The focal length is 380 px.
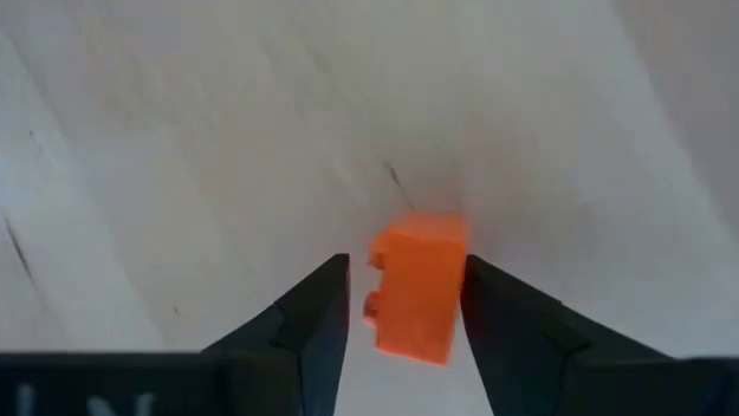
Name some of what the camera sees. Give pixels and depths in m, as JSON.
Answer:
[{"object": "small orange block", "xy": [419, 298], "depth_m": 0.098}]

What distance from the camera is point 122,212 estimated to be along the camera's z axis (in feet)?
0.502

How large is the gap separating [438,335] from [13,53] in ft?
0.645

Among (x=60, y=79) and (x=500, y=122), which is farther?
(x=60, y=79)

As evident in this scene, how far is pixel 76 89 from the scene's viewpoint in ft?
0.494

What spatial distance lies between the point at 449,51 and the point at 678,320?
0.102 metres

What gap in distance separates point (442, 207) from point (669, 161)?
0.206ft

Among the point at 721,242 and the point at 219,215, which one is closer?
the point at 721,242

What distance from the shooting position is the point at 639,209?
0.108 meters

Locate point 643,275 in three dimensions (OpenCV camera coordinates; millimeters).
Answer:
(79, 20, 110)

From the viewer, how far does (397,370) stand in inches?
5.22

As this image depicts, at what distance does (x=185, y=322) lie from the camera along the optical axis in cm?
15.3

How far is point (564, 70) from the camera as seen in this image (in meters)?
0.108

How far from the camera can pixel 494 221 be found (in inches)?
4.65

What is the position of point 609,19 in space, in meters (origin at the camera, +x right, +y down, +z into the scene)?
(0.065, -0.051, 0.104)

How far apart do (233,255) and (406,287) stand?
74 mm

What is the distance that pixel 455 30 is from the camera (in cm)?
11.4
